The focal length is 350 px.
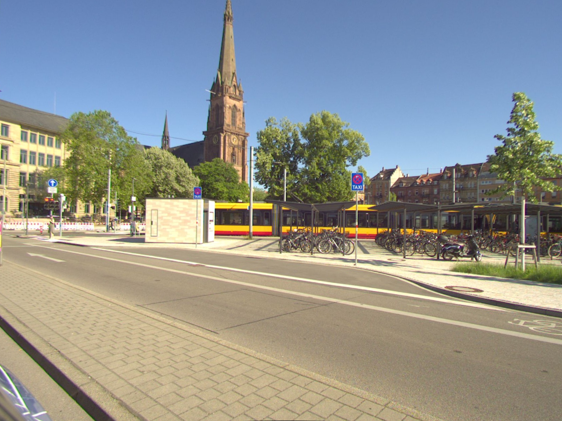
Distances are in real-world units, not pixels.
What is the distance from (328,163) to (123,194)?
36.4 metres

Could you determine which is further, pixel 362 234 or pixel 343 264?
pixel 362 234

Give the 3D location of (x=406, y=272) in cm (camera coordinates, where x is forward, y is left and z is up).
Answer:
(1068, -385, -186)

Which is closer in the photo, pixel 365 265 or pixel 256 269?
pixel 256 269

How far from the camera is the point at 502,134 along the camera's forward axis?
11.5 m

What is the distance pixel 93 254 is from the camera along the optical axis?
16.5m

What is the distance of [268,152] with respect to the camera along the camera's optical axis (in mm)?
67435

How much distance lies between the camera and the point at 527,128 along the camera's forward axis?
11112mm

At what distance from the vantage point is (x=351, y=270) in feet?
35.9

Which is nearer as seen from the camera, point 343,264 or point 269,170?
point 343,264

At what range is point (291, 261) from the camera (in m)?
13.5

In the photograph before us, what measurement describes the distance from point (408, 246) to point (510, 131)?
684 cm

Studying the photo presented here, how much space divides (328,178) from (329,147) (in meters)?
8.02

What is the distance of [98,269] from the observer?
10.7 m

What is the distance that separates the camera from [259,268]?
1160 cm

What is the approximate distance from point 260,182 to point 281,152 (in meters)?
9.25

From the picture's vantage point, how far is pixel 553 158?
10.5 m

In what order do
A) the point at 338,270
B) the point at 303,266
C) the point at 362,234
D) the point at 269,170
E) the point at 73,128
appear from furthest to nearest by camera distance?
1. the point at 73,128
2. the point at 269,170
3. the point at 362,234
4. the point at 303,266
5. the point at 338,270

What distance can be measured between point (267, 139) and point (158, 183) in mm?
23907

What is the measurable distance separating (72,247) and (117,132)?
5207 centimetres

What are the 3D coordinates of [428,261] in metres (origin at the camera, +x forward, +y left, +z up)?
(14.97, -6.36, -2.16)

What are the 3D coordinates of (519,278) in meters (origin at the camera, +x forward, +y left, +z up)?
(10.22, -7.06, -1.94)

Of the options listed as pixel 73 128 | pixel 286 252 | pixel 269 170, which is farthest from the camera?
pixel 73 128
